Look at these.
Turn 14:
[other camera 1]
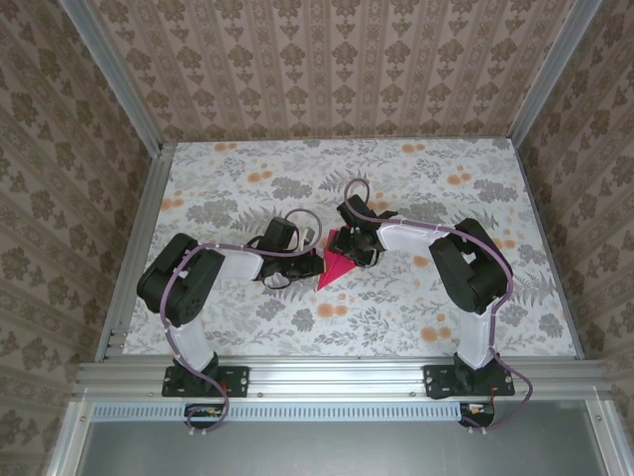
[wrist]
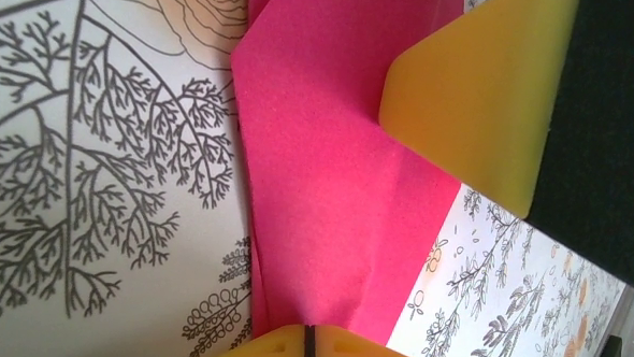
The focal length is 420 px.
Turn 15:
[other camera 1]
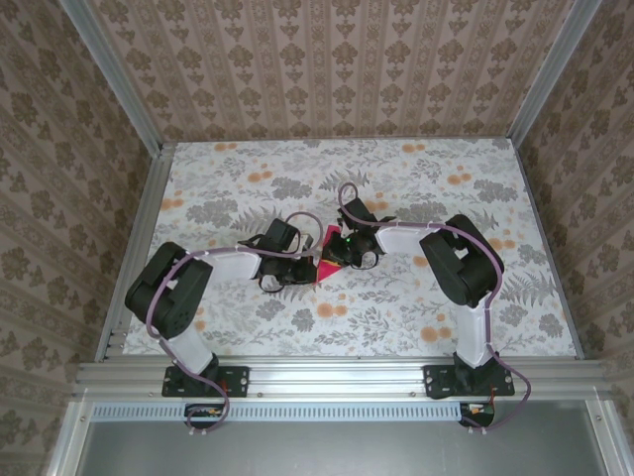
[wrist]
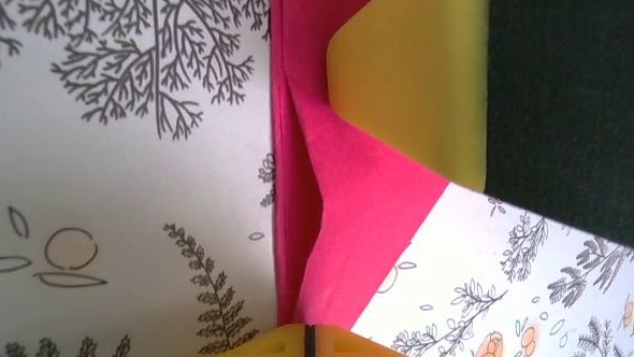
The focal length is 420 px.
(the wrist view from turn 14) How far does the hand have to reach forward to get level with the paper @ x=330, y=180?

~0.016 metres

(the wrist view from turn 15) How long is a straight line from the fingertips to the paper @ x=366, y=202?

~0.035 metres

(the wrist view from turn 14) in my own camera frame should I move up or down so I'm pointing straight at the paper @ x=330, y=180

up

